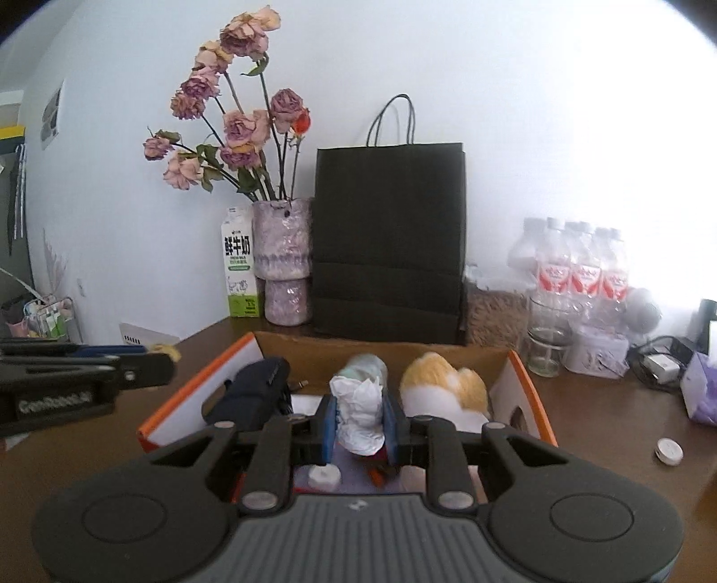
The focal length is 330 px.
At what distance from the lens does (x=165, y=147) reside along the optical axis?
51.9 centimetres

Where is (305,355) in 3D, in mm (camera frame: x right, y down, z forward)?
(-69, 41, 417)

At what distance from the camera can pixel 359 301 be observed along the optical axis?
564 millimetres

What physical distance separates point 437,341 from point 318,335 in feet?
0.70

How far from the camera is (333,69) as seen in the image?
1.738 ft

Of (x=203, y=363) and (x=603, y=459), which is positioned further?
(x=203, y=363)

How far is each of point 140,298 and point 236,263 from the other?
62.0 cm

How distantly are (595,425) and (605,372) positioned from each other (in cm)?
14.4

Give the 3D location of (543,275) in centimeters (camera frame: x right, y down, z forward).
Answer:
(30.1, -7.8, 48.3)

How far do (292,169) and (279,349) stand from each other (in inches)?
14.84

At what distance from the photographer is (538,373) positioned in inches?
17.52

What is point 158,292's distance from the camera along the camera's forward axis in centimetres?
93.7

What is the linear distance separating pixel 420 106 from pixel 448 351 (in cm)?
44.8

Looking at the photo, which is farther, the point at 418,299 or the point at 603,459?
the point at 418,299

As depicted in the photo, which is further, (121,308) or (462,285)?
(121,308)

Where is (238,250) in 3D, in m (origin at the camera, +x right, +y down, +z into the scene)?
(-0.248, -0.147, 0.640)

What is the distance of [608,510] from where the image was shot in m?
0.04

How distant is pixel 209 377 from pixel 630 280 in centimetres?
69.0

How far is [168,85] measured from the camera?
2.188ft

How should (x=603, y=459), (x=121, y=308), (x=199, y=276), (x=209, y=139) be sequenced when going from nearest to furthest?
(x=603, y=459) → (x=209, y=139) → (x=199, y=276) → (x=121, y=308)

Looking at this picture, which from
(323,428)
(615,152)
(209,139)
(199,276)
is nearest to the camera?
(323,428)

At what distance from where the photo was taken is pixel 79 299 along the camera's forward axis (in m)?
1.22

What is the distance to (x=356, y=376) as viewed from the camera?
1.167ft
